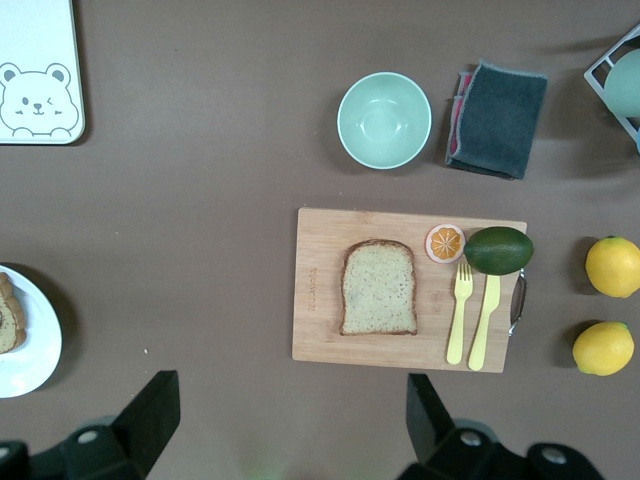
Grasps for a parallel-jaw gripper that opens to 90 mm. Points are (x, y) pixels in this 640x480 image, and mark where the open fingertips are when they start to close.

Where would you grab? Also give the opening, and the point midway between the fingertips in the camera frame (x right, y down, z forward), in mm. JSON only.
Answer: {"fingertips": [[488, 219], [503, 277]], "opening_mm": 84, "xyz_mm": [237, 10, 527]}

